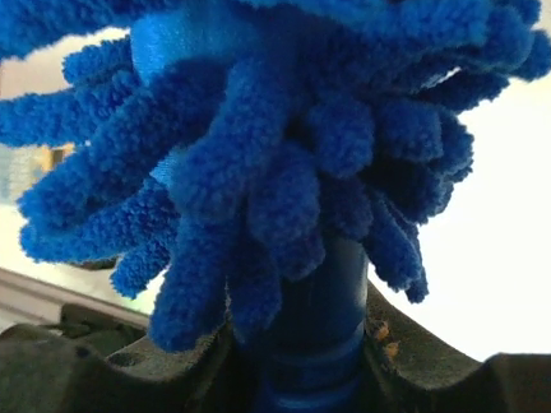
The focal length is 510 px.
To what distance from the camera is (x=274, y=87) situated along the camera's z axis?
0.069 meters

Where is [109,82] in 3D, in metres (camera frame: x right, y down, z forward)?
(-0.026, -0.019, 0.080)

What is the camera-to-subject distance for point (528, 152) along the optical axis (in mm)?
376

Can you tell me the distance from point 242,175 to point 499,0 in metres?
0.049

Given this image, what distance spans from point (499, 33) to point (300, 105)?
0.030 meters

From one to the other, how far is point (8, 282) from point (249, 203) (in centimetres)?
69.1

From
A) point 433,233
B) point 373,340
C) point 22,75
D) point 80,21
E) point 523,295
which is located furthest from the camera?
point 22,75

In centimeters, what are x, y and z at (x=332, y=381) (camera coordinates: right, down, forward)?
(1.0, 3.2, 9.1)

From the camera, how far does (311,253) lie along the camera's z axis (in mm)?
73

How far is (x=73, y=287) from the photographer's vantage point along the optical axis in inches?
23.91

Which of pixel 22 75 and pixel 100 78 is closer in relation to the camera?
pixel 100 78

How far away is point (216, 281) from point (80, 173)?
23 mm

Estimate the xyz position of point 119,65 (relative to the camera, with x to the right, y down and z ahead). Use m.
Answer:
(-0.025, -0.022, 0.082)

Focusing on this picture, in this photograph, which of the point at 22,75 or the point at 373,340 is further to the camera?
the point at 22,75

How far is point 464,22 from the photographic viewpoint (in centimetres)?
6.6

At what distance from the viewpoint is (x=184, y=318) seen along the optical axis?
2.80 inches

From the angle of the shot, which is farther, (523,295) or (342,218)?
(523,295)

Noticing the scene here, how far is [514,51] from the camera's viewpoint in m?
0.071

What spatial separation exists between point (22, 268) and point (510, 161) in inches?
22.71

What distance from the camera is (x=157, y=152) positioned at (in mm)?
69

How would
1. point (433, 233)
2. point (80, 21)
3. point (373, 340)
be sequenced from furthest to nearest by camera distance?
point (433, 233) → point (373, 340) → point (80, 21)

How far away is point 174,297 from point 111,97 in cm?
3.1

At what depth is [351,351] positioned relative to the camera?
3.58 inches
